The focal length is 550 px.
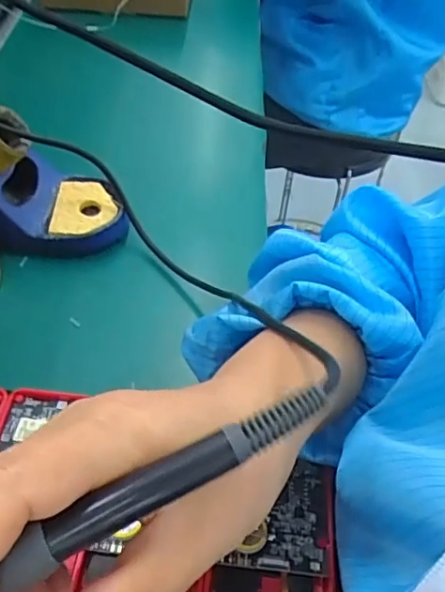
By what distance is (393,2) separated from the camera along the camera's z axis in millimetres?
858

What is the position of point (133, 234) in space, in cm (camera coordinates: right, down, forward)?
(-6.9, -4.8, 42.9)

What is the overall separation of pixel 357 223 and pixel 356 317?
0.287 feet

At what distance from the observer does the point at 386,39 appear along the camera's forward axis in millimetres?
849

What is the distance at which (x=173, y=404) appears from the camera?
7.20 inches

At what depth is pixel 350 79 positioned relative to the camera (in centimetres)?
87.9

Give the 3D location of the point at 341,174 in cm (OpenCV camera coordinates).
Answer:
(22.5, -22.9, 105.4)

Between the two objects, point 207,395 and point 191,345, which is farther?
point 191,345

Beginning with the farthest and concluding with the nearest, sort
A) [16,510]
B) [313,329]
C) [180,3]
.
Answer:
[180,3] → [313,329] → [16,510]

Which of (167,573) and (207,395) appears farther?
(207,395)

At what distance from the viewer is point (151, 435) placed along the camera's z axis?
6.58 inches

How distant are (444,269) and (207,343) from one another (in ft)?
0.416

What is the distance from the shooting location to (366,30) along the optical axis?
85.1 cm

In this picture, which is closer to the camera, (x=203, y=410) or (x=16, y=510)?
(x=16, y=510)

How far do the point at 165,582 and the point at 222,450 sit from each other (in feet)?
0.141

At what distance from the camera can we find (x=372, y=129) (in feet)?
3.146

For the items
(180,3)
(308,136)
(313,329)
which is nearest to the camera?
(313,329)

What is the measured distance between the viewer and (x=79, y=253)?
423mm

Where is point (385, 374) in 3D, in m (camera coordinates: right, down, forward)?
(0.078, 0.038, 0.265)

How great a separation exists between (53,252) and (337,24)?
662mm

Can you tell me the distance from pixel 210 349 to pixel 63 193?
0.714 ft

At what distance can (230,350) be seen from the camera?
0.957 feet
